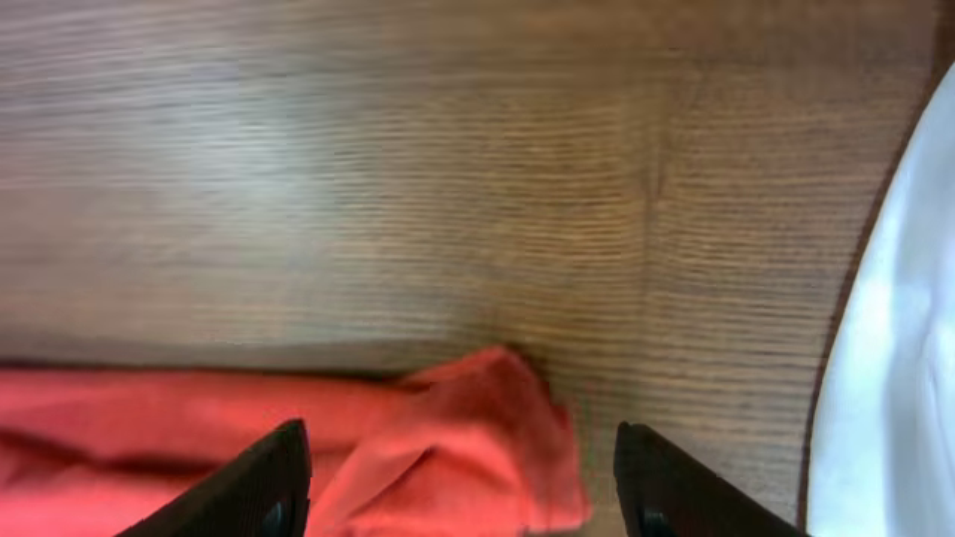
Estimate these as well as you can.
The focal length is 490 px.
Across and up/down, how far is the red cloth @ 445,446 from where the TCP is pointing, in millimeters? Digits only. Count right and up as positive.
Answer:
-8, -34
Please estimate how far the white cloth @ 884,433 lies ahead of the gripper tips along its pointing axis. (Unit: millimeters) Digits only.
Answer:
27
What is the distance between the camera and the red cloth @ 445,446, in millimeters? Digits only.
Answer:
140
what's the side-to-side gap from the fingers to the white cloth @ 884,433
(Unit: millimeters) Digits only. Count right as positive.
Answer:
+109
